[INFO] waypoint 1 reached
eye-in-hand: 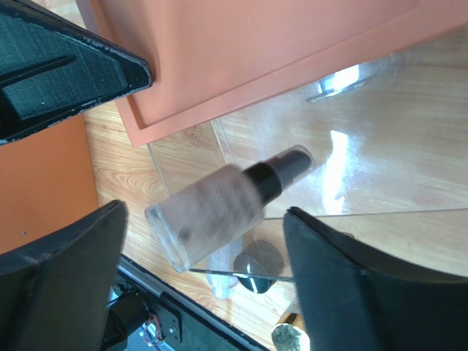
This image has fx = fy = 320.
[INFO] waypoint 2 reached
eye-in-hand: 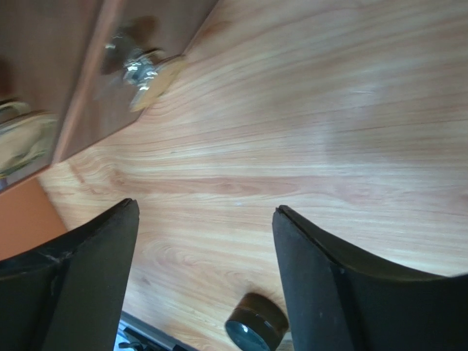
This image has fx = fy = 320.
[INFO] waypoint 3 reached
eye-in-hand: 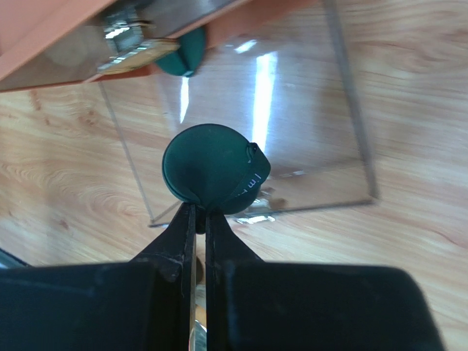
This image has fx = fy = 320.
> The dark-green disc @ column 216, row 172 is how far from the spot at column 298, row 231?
15.4 cm
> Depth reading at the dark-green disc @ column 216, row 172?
13.4 cm
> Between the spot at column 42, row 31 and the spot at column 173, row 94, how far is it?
15.8 cm
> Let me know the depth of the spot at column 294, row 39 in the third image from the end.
10.6 cm
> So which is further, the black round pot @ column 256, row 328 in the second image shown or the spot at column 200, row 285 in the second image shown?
The spot at column 200, row 285 in the second image shown
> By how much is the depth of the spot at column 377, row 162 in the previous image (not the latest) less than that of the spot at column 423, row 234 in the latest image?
7.1 cm
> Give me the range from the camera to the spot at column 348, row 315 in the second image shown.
7.3 cm
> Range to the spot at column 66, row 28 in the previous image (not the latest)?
9.5 cm
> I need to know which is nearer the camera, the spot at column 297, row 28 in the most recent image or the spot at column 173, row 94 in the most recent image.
The spot at column 297, row 28 in the most recent image
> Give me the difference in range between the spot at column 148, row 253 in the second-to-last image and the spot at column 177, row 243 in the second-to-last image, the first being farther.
5.1 cm
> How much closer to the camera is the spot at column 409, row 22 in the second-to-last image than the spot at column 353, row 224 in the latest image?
12.3 cm
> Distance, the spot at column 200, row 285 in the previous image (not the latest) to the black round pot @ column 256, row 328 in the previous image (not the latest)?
9.6 cm
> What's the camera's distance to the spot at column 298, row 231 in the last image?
26.7 cm
